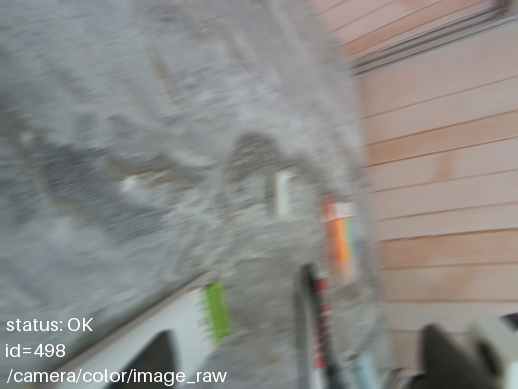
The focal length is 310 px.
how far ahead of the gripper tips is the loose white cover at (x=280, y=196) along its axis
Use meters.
~0.262 meters
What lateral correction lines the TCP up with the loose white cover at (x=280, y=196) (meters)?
Left: 0.017 meters
